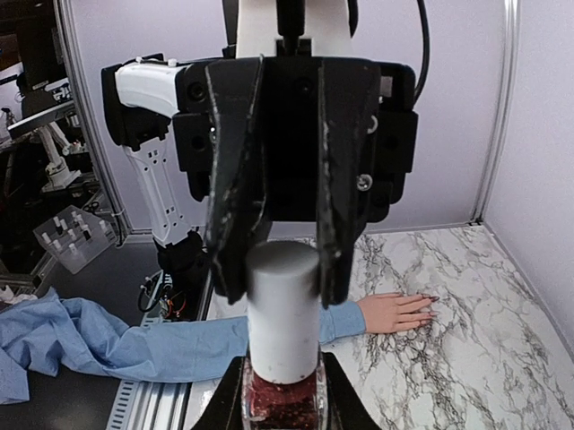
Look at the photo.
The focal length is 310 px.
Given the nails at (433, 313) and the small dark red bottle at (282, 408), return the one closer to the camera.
The small dark red bottle.

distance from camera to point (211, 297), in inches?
24.1 in.

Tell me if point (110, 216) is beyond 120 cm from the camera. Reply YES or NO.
NO.

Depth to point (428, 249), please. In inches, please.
26.6 in.

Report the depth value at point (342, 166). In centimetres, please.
6.9 cm.

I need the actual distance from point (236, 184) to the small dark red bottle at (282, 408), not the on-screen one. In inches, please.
2.0 in.

